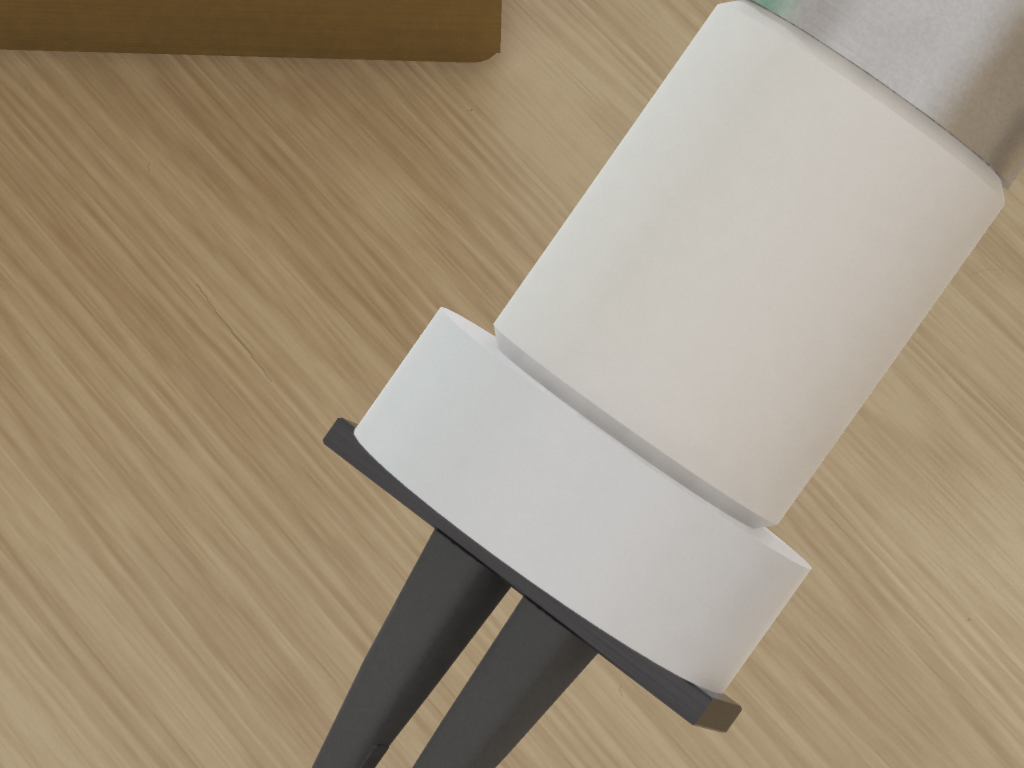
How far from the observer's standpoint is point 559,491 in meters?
0.577

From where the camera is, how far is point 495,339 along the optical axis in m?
0.637

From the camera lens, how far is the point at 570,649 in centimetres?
60.8

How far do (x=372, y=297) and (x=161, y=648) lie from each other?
0.141 meters

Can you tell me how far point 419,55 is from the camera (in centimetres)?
112.4

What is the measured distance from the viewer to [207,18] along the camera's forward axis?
110.5 cm

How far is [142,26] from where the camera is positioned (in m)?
1.111

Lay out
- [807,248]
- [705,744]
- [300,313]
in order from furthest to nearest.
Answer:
[300,313]
[705,744]
[807,248]

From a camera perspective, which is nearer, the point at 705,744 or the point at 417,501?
the point at 417,501

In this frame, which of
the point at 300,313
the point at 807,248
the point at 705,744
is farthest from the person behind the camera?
the point at 300,313

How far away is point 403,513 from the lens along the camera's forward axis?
1033 millimetres

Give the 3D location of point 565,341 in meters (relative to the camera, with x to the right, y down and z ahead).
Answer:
(0.009, -0.007, 0.592)

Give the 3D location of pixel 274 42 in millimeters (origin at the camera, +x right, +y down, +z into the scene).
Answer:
(-79, -113, 1118)

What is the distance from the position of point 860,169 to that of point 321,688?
451 millimetres

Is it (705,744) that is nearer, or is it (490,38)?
(705,744)

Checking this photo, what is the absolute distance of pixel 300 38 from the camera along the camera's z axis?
111.5cm

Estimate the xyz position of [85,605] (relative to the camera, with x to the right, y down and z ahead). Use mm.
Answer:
(-128, 66, 1013)

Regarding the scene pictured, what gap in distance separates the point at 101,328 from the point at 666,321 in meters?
0.507

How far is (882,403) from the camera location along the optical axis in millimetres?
1057

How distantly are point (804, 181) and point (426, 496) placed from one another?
8.5 centimetres

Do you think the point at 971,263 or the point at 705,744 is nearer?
the point at 705,744

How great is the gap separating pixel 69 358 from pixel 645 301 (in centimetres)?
50.2

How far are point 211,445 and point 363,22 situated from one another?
0.513 feet
